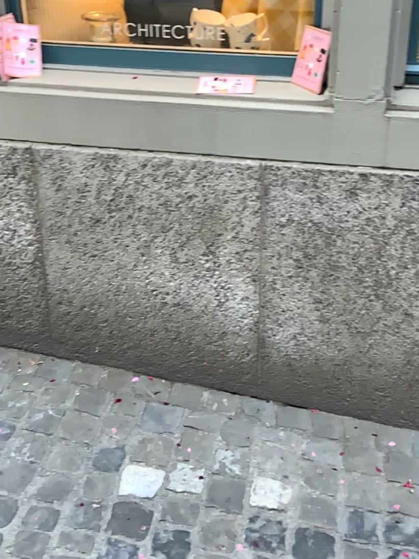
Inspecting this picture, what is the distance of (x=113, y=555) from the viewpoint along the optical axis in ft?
6.18

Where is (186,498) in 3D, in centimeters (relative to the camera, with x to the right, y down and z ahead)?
(-6, 53, 204)

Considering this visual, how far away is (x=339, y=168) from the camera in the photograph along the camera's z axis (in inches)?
78.1

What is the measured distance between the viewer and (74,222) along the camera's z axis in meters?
2.22

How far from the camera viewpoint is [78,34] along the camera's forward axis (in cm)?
220

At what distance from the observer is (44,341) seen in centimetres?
243

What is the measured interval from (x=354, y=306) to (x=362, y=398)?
29 cm

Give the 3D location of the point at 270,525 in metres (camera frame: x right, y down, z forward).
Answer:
(0.14, 0.58, 1.99)

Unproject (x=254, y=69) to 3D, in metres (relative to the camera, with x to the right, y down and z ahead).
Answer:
(0.12, -0.55, 2.07)

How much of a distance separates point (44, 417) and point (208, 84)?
0.99 meters

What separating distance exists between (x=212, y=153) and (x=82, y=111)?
356mm

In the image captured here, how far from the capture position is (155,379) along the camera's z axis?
240 centimetres

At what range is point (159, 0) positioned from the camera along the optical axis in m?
3.65

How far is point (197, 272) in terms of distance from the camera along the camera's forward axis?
221 centimetres

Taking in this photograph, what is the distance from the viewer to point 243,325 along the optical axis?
2262 mm
